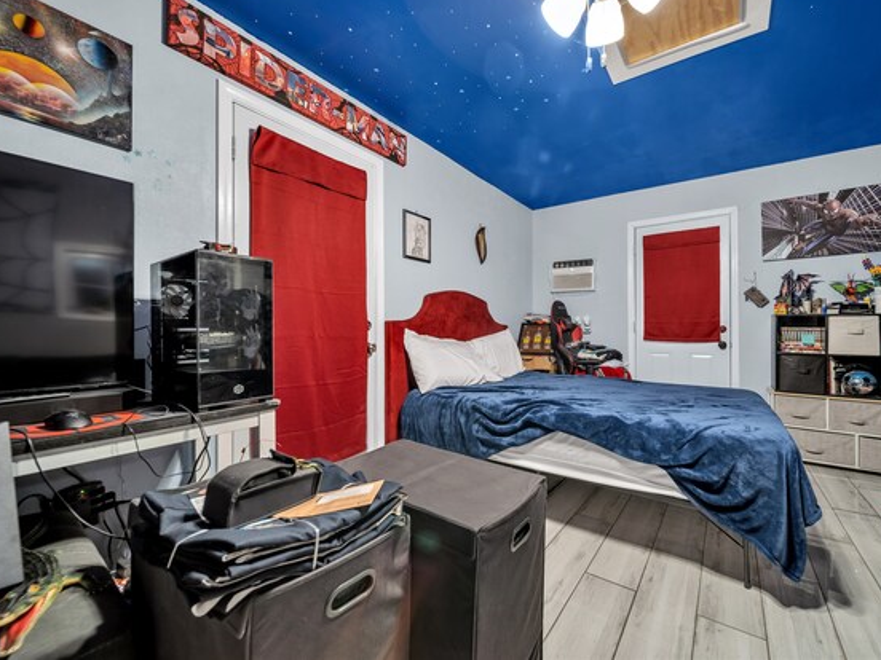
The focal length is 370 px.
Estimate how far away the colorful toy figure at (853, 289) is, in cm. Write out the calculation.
Edge pixels: (828, 283), (871, 293)
Physical size ≈ 34.6 cm
Size in pixels = √((871 − 828)² + (293 − 283)²) = 44 px
Distance = focal length × physical size ÷ size in pixels = 370 × 34.6 ÷ 44 = 291.0 cm
